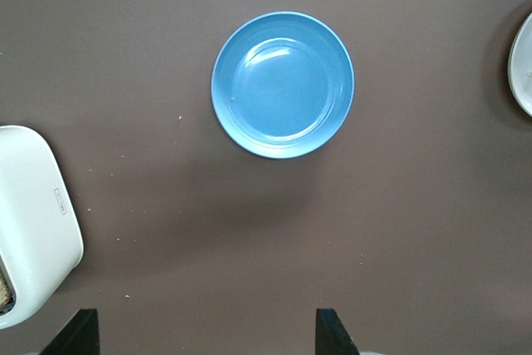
Prompt: Keeping the toaster where it is, which way must the round blue plate located at (x=282, y=76) be moved to reach it, right or left?
Response: left

Prompt: Would moving the gripper ahead by 20 centimetres leave its fingertips short of the round blue plate located at (x=282, y=76)? (Y/N)
Response: Y

Prompt: Which way, up or down in the image, would the round blue plate located at (x=282, y=76) have to slide to end up at the toaster?
Response: down

